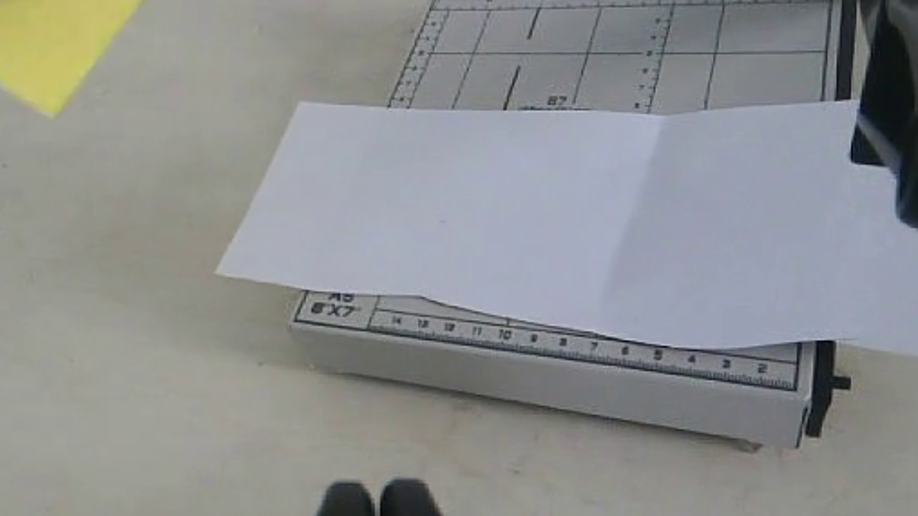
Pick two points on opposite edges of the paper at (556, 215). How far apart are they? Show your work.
Physical span ~ 23.7 cm
Endpoints: (253, 203), (908, 231)
Apparent span = sqrt((908 - 253)**2 + (231 - 203)**2) = 656 px
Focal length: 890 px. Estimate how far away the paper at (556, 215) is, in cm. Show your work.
Distance = focal length * physical span / apparent span = 890 * 23.7 / 656 = 32.2 cm
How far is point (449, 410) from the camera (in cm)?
33.7
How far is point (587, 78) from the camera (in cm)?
37.1
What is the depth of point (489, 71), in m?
0.390
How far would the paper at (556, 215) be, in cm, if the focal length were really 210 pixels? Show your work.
Distance = focal length * physical span / apparent span = 210 * 23.7 / 656 = 7.6 cm
